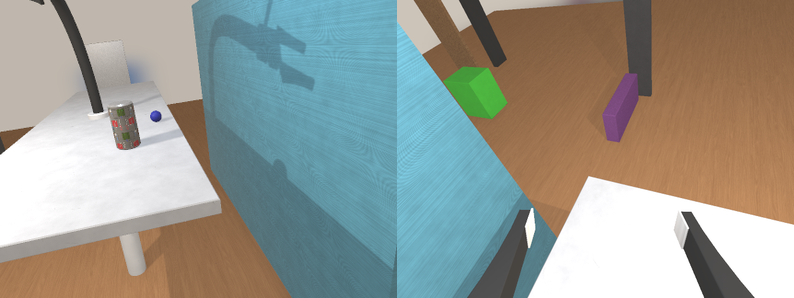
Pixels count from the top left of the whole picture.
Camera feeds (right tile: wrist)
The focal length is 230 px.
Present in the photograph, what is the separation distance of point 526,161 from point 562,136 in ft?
1.168

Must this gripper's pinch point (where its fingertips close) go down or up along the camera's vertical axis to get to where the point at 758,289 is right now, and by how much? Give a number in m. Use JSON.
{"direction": "down", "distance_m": 0.195}

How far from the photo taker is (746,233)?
45.8 cm

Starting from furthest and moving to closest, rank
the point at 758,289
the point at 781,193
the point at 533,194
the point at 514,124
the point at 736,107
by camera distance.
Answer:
the point at 514,124
the point at 736,107
the point at 533,194
the point at 781,193
the point at 758,289

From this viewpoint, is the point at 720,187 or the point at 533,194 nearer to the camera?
the point at 720,187

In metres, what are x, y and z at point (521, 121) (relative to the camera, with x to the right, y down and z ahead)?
(-0.702, -0.261, 2.215)

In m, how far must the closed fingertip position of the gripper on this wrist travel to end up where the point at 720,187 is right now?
1.476

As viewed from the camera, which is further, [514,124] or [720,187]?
[514,124]

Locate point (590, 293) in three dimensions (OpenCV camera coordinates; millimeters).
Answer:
(-10, 270, 436)

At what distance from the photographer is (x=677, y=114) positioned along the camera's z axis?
1.889 m

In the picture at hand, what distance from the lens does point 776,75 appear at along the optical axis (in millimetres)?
2004

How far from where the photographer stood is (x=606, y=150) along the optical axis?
1765mm

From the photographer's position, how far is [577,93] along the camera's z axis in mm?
2369

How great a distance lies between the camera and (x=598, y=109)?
2.131 meters

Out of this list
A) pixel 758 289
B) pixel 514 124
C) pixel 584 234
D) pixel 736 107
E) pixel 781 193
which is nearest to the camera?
pixel 758 289

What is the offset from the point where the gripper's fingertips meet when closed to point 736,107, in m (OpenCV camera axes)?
(1.096, -0.364, 1.689)

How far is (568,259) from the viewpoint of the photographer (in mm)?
485

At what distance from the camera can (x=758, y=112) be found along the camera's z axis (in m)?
1.755

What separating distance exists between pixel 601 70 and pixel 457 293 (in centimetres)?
233.7

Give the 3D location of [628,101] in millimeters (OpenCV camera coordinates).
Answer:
(253, -369, 1820)

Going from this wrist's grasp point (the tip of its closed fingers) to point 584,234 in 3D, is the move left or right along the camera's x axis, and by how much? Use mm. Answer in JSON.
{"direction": "left", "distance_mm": 30}

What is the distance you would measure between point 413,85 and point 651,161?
137.6 cm

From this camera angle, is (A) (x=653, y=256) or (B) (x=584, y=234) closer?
(A) (x=653, y=256)

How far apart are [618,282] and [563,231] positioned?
158 millimetres

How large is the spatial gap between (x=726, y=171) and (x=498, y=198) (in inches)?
52.24

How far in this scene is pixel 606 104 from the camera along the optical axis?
2159mm

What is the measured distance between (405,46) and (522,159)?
4.625 ft
